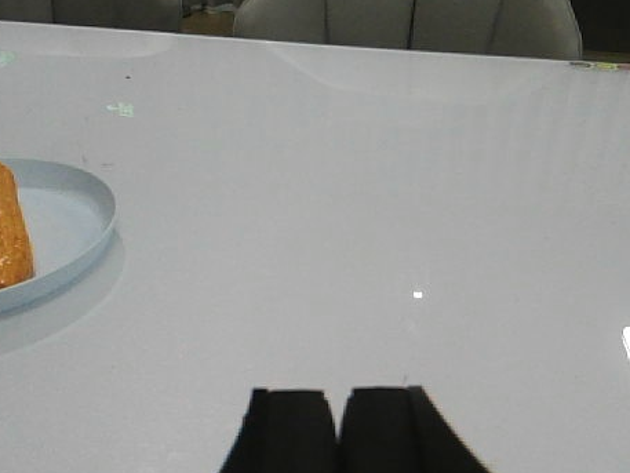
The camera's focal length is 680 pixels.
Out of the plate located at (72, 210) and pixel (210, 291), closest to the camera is pixel (210, 291).
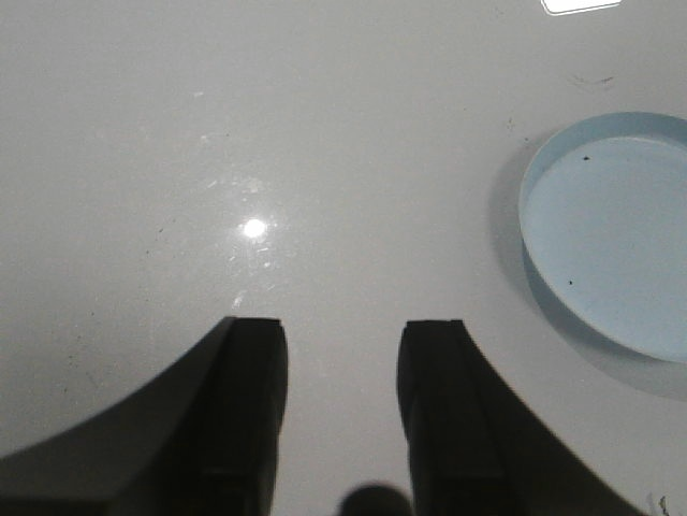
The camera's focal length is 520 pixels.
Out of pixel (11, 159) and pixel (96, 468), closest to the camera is pixel (96, 468).
